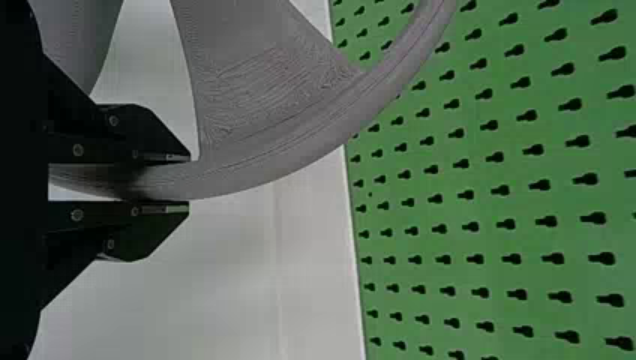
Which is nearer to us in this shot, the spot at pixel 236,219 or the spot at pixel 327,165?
spot at pixel 236,219
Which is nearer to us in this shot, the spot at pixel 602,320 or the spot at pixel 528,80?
spot at pixel 602,320
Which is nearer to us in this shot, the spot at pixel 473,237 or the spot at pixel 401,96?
spot at pixel 473,237
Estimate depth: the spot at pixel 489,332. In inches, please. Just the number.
18.8
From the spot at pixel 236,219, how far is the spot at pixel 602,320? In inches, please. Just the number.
19.1
